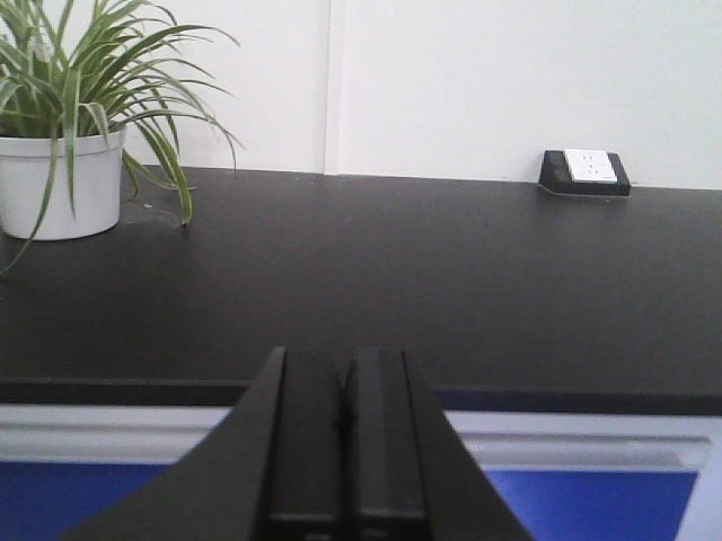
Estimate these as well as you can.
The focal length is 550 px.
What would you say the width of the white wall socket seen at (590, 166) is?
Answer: It's about 86 mm across.
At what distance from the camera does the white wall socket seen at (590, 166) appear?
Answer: Maybe 1095 mm.
